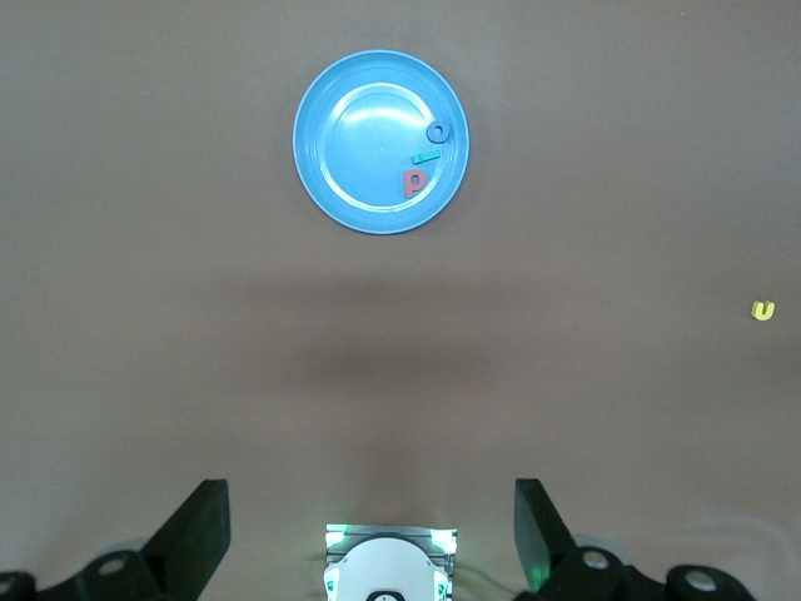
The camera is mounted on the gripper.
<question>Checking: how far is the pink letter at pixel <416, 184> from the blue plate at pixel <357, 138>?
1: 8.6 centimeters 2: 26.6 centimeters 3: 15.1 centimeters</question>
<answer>1</answer>
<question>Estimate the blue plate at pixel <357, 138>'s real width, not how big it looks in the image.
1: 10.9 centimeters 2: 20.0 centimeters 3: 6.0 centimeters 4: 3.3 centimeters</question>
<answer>2</answer>
